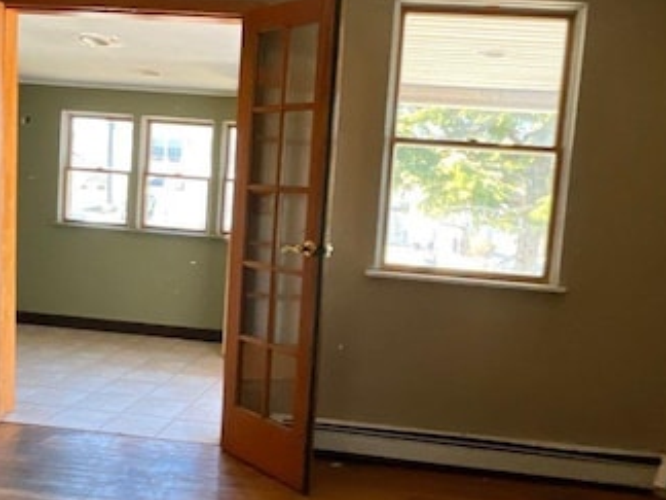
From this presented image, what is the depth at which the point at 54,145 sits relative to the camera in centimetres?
594

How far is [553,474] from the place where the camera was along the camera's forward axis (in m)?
3.18

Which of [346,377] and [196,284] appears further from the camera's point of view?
[196,284]

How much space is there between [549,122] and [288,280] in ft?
4.58

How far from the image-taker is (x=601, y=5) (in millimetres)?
2950

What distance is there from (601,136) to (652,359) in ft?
3.38

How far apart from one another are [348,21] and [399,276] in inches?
46.9

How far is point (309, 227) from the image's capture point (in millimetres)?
2743

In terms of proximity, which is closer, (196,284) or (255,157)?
(255,157)

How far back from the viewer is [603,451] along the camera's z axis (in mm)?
3155

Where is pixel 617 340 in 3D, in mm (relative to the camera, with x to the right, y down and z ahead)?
(1285, 408, 3094)

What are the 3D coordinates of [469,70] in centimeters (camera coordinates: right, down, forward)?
(63, -83, 310)

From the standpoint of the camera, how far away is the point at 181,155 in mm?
5931

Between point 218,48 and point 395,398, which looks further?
point 218,48

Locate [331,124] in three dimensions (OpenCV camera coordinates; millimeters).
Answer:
(-7, -506, 2673)

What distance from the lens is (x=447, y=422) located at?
3195 millimetres

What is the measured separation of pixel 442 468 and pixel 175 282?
133 inches

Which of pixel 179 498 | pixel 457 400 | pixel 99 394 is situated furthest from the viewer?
pixel 99 394

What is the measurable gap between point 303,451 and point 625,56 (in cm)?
220

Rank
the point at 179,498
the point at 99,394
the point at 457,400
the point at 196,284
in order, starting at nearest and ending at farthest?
the point at 179,498
the point at 457,400
the point at 99,394
the point at 196,284

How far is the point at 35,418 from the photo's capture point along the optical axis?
345cm

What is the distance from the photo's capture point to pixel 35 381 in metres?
4.15

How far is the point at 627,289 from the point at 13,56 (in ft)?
10.2
